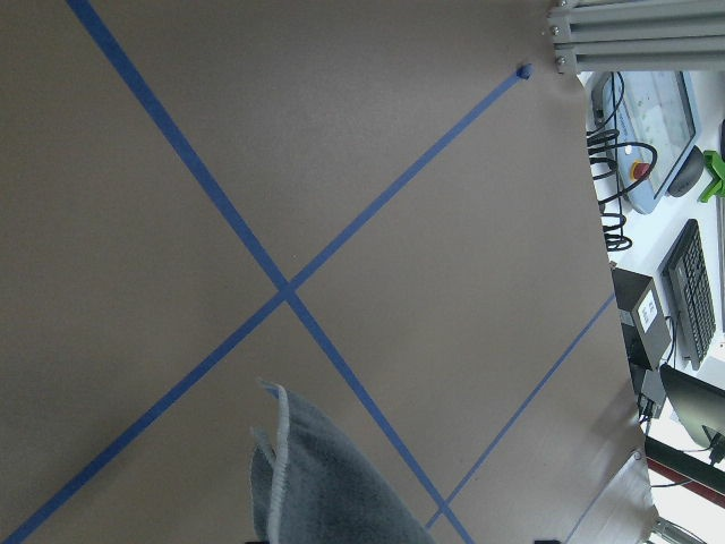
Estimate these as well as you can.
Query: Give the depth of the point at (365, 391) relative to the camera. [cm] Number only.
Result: 50.8
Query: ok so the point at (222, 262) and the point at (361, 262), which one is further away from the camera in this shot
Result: point at (361, 262)
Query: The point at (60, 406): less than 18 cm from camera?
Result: No.
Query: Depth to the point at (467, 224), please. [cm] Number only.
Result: 53.5
